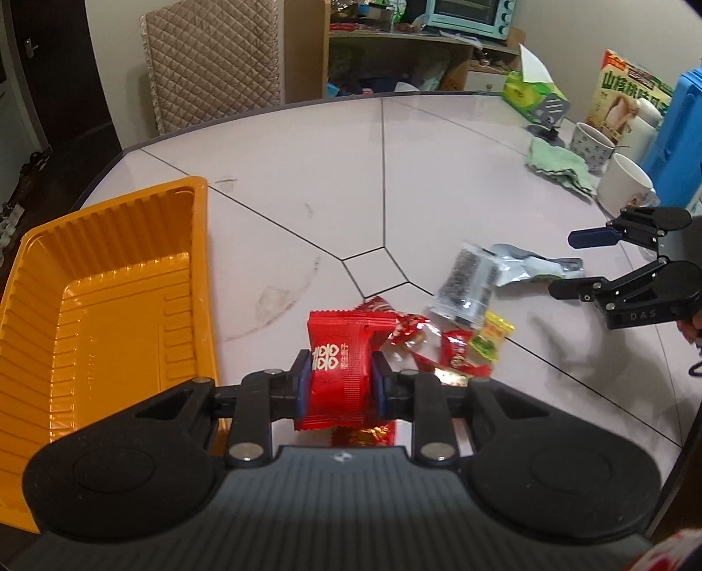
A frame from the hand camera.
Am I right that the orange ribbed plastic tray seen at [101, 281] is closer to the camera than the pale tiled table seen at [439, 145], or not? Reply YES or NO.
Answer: YES.
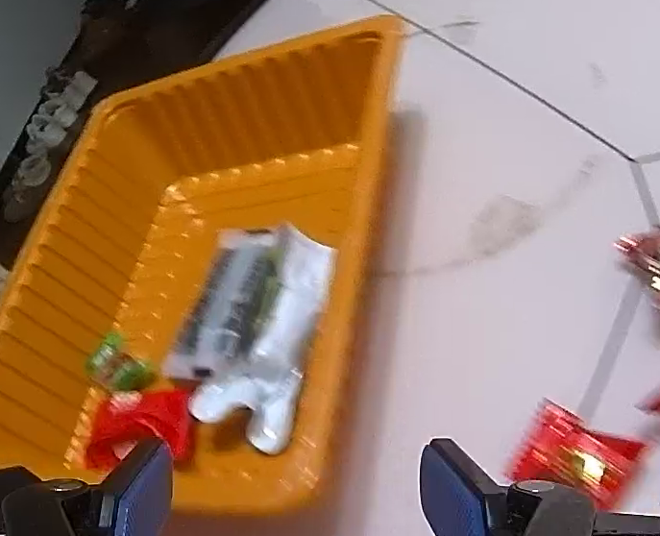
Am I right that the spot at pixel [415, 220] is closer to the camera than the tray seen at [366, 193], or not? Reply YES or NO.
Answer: NO.
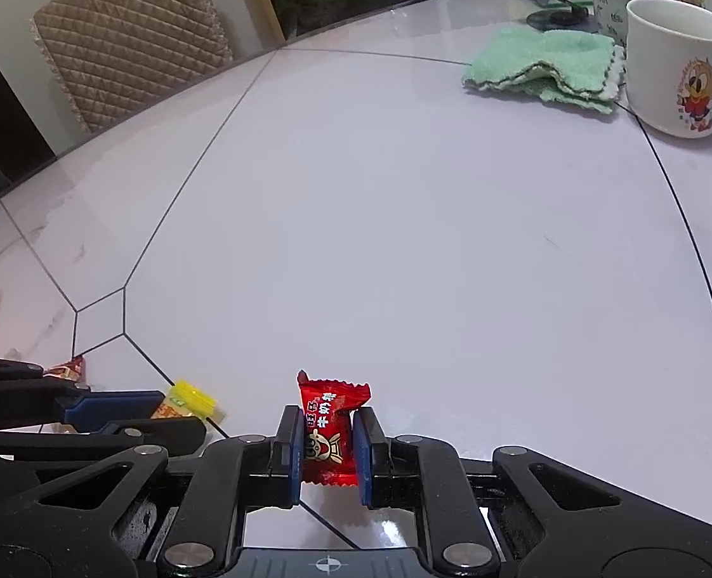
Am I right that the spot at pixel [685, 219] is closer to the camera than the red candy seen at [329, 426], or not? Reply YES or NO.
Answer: NO.
